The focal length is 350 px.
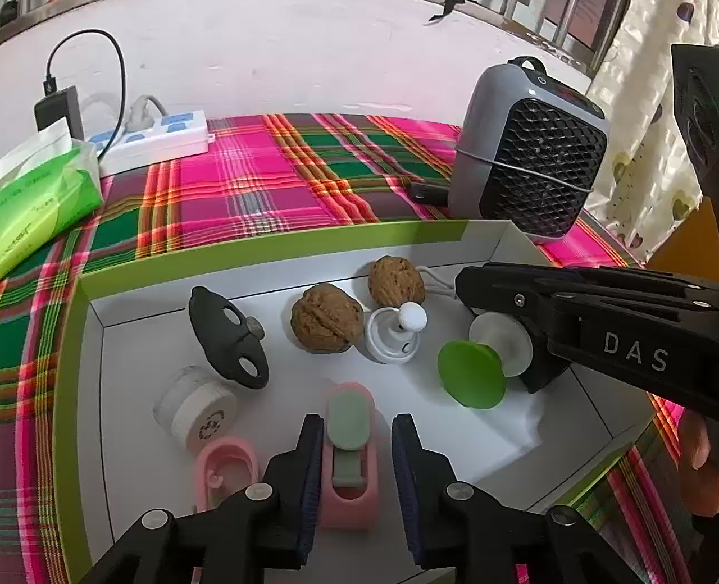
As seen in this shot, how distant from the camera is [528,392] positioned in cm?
15.4

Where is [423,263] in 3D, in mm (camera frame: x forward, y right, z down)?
(200, 37, -17)

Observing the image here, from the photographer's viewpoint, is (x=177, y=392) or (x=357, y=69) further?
(x=357, y=69)

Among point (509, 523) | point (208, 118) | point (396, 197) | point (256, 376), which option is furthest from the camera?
point (208, 118)

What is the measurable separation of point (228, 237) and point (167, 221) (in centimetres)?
5.1

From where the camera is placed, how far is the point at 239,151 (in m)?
0.293

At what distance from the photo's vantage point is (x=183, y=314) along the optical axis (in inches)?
5.87

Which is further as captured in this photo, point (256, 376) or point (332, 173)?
point (332, 173)

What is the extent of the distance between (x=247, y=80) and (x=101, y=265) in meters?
0.329

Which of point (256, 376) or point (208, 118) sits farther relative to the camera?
point (208, 118)

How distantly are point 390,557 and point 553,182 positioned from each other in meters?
0.242

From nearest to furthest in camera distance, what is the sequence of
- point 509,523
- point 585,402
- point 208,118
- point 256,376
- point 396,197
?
point 509,523, point 256,376, point 585,402, point 396,197, point 208,118

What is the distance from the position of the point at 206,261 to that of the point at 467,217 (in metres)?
0.176

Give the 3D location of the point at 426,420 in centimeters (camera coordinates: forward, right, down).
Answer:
(13.6, 2.8, 5.3)

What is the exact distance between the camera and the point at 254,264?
0.501 feet

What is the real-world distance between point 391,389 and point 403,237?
79 millimetres

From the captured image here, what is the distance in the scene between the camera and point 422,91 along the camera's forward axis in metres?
0.458

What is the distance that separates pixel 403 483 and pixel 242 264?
0.371ft

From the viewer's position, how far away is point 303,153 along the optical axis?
0.307m

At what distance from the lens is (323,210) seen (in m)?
0.234

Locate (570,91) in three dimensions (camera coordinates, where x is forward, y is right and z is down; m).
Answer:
(0.178, 0.144, -0.145)

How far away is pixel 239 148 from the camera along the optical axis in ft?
0.978

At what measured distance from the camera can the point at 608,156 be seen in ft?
1.765
